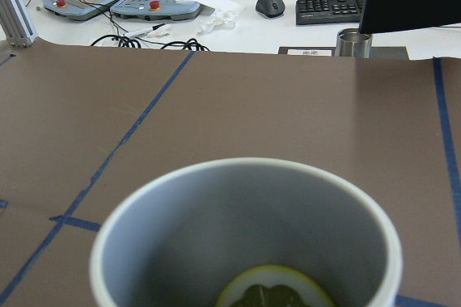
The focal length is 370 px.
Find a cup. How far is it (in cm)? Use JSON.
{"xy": [146, 256], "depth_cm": 12.3}
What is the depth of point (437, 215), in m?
0.362
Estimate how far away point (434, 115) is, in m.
0.474
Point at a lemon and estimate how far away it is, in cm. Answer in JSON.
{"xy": [275, 298], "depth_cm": 12.3}
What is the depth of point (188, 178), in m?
0.127
